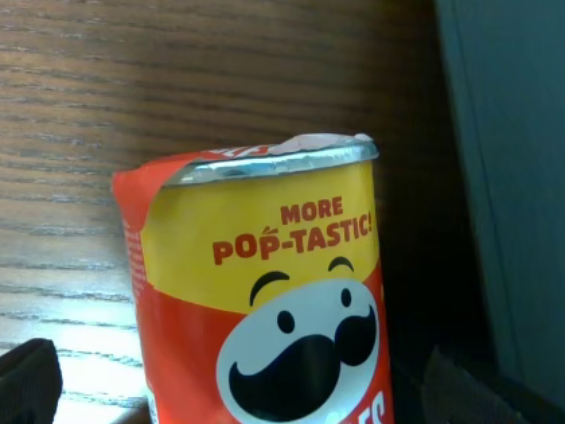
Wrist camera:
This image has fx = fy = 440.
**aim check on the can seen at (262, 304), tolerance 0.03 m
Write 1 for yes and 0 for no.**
1

